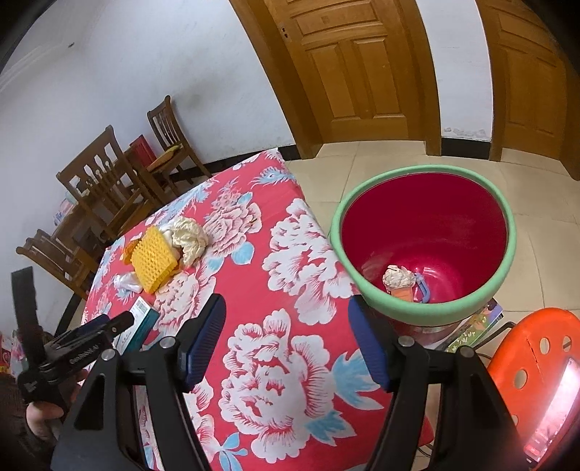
The z-distance from the camera to the spot at <411, 129> is 4ft.
Of the two, the spot at <269, 61> and the spot at <285, 117>, the one nearest the camera is the spot at <269, 61>.
The depth of the spot at <153, 83> is 4ft.
In the depth comparison of the spot at <260, 81> and the spot at <135, 134>, the closer one is the spot at <260, 81>.
The picture puts the spot at <256, 61> at a depth of 4ft.
The spot at <269, 61> and the spot at <411, 129> are 3ft apart.
